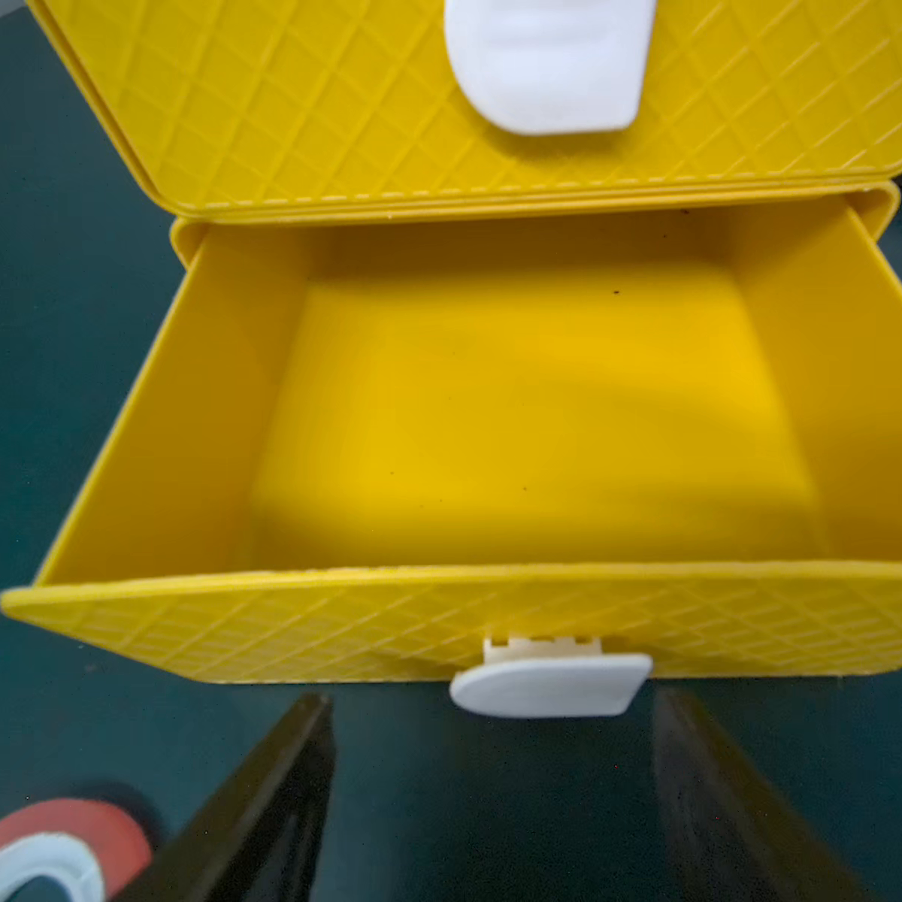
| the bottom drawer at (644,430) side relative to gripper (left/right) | right |
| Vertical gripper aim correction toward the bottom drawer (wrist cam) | up |
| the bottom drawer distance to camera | 0.178 m |
